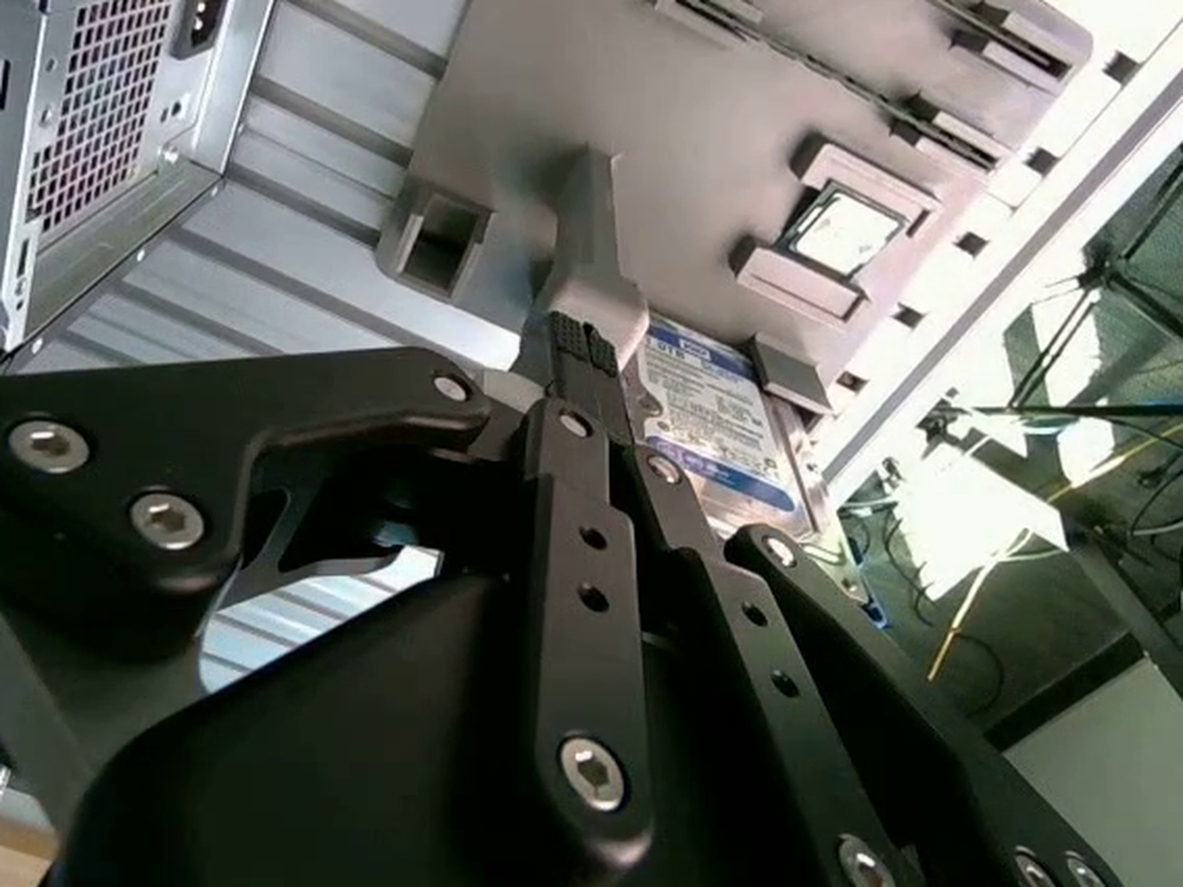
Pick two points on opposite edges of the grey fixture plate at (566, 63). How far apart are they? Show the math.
Actual span ≈ 22.4 cm
Edge pixels: (434, 92), (982, 178)
Apparent span = √((982 − 434)² + (178 − 92)²) = 555 px
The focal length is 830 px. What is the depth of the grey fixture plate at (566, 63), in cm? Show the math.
Distance from the camera = focal length × actual span / apparent span = 830 × 22.4 / 555 = 33.5 cm
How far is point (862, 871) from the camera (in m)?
0.067
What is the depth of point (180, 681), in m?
0.073
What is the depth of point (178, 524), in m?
0.073
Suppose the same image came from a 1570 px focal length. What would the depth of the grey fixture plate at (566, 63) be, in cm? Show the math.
Distance from the camera = focal length × actual span / apparent span = 1570 × 22.4 / 555 = 63.4 cm
